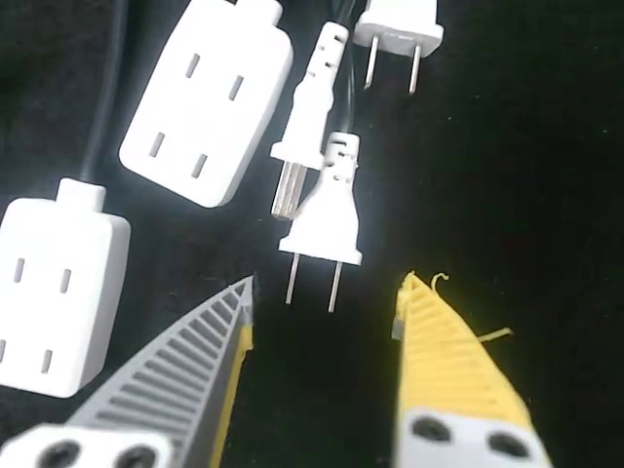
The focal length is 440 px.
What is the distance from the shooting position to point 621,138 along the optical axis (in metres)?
0.141

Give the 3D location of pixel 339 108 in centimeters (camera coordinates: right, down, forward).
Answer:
(1.2, -3.5, 13.0)

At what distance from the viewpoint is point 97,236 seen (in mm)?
117

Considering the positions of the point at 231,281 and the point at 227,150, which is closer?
the point at 227,150

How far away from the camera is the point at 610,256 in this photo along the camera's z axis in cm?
14.3

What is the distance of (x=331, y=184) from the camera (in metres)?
0.125

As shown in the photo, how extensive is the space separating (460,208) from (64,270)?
115 mm

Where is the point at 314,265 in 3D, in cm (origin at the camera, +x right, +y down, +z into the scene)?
(0.4, 1.2, 13.8)

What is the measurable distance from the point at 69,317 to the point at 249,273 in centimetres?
5.0

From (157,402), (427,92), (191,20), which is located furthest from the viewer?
(427,92)

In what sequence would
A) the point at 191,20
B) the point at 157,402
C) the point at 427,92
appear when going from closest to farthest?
the point at 157,402
the point at 191,20
the point at 427,92

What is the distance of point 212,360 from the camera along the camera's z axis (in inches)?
3.72

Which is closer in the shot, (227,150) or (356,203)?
(227,150)

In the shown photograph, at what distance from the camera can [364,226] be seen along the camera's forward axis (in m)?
0.138

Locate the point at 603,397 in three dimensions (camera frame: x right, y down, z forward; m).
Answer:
(0.100, 0.056, 0.147)

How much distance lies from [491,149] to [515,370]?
2.82 inches

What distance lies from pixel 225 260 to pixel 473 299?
0.260 ft

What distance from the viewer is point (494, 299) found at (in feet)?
0.466

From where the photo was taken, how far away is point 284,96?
13.0cm

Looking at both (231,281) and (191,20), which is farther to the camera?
(231,281)

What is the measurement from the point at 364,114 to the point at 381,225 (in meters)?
0.034

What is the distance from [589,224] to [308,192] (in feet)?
0.299

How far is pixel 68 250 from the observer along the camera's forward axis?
11.6 cm
